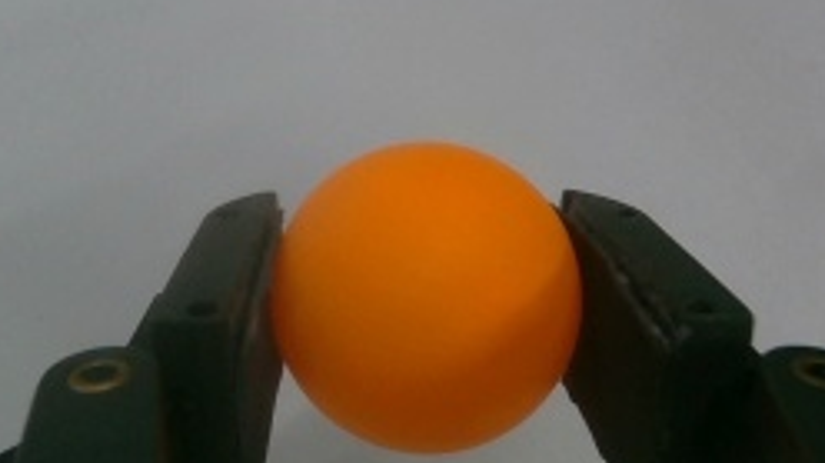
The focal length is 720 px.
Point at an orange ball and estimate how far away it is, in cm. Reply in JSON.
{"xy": [424, 284], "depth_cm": 7.5}
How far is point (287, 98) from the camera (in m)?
0.20
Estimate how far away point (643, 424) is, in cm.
7.3
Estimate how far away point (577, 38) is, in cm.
25.0
